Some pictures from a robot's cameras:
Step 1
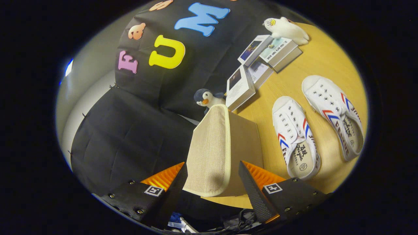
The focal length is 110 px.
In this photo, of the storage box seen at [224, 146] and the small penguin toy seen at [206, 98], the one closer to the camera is the storage box.
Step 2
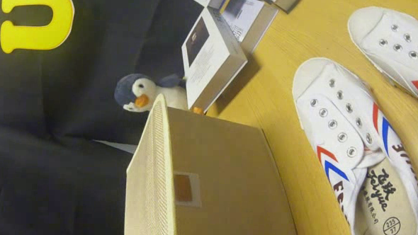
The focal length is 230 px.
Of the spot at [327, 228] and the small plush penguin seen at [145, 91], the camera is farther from the small plush penguin seen at [145, 91].
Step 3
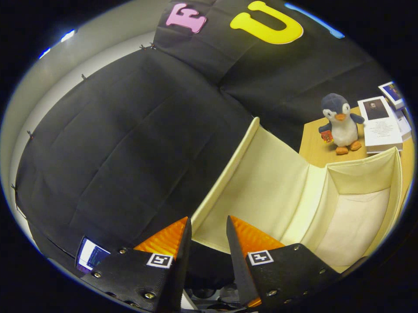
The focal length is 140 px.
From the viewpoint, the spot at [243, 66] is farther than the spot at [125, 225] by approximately 14.2 cm.
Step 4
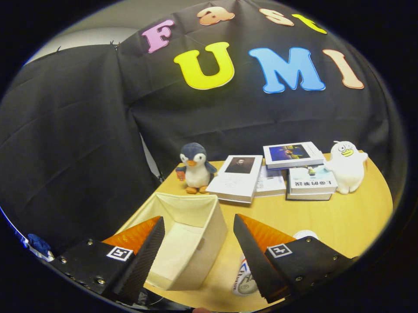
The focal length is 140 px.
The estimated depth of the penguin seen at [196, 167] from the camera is 55.3 cm.
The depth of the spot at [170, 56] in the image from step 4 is 65.5 cm.
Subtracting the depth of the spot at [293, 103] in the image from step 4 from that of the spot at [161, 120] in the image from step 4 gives 29.7 cm.
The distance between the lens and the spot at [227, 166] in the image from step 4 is 61.6 cm.
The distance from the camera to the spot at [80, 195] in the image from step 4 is 52.5 cm.
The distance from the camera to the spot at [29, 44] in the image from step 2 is 66.3 cm.
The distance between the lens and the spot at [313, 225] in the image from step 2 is 23.3 cm.
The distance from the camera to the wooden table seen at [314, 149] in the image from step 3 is 50.7 cm.
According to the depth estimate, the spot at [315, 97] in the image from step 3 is 54.3 cm from the camera.
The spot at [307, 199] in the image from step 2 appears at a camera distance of 25.4 cm.
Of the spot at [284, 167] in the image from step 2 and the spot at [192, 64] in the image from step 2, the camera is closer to the spot at [284, 167] in the image from step 2.
